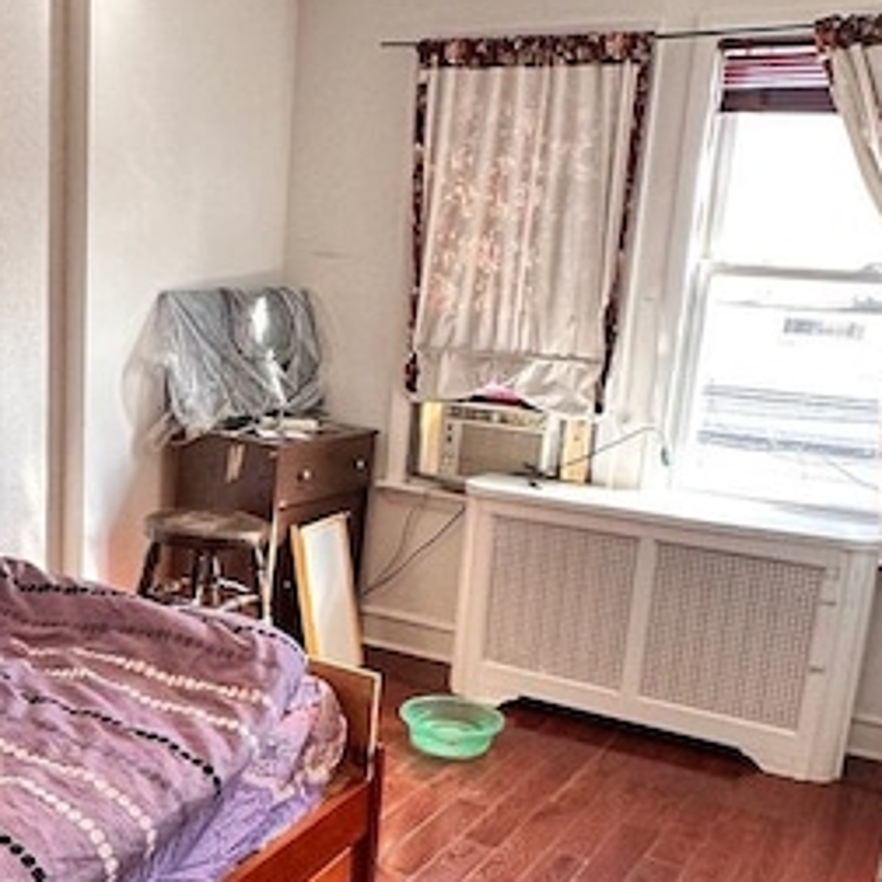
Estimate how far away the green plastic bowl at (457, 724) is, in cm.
356.4
